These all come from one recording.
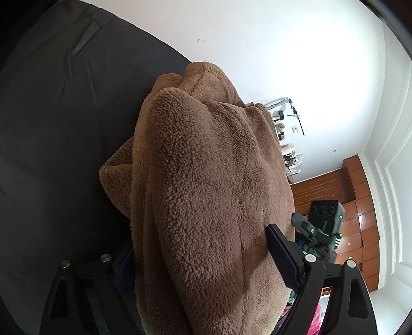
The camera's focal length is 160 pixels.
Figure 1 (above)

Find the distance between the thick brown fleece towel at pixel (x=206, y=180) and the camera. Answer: 0.069 m
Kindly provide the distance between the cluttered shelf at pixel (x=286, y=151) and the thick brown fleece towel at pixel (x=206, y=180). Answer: 2.689 m
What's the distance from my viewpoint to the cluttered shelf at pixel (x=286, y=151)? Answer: 2.363 m
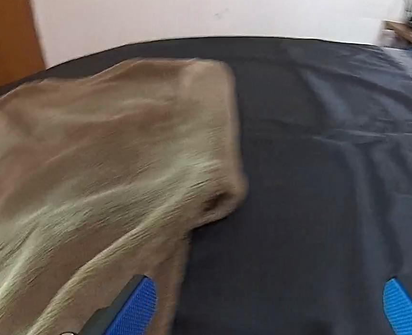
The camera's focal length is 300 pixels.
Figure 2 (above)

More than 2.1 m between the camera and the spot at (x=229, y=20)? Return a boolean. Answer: false
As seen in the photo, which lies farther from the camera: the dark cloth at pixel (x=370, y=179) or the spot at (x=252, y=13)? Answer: the spot at (x=252, y=13)
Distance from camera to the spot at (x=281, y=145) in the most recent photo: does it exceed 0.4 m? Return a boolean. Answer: false
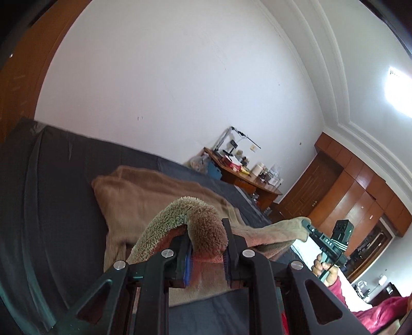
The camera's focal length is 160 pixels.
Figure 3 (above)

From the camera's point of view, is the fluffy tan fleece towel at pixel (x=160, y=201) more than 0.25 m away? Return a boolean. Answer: true
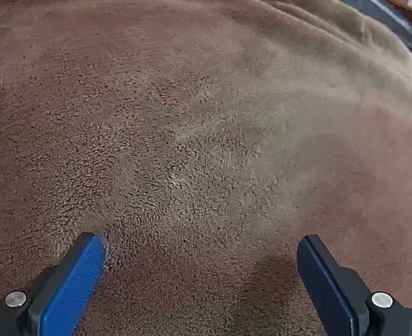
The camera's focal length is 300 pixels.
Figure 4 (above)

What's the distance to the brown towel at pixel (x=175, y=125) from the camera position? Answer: 0.169 m
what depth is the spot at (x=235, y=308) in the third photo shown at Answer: 0.272 m
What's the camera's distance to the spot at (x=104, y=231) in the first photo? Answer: 0.088 m
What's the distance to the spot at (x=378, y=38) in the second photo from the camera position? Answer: 1.355 m
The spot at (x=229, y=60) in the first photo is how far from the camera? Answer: 1.170 m
